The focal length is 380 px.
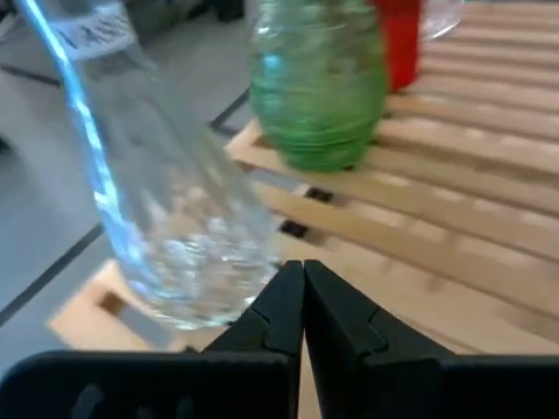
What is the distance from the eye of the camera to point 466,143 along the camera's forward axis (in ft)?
0.690

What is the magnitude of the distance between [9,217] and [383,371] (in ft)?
7.866

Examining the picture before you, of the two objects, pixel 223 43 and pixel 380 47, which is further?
pixel 223 43

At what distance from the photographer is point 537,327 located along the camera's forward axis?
13.8 centimetres

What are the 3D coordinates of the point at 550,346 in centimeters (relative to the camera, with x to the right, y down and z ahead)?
(9.5, 4.8, 13.2)

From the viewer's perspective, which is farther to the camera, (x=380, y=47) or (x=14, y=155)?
(x=14, y=155)

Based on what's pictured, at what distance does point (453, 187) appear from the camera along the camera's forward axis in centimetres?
19.2

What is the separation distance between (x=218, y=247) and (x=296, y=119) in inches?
3.10

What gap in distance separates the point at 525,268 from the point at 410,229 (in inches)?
1.91

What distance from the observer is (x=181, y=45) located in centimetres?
301.5

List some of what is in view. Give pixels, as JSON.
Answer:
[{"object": "clear vase", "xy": [176, 221]}]

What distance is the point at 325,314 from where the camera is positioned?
0.077m

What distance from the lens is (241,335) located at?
0.062 m

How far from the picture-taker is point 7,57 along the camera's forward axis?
3.694m

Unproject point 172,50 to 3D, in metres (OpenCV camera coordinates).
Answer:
(-0.852, -1.271, 2.994)

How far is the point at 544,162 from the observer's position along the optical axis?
19.1 centimetres

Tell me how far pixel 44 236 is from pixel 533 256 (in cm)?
207.1

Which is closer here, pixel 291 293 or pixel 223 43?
pixel 291 293
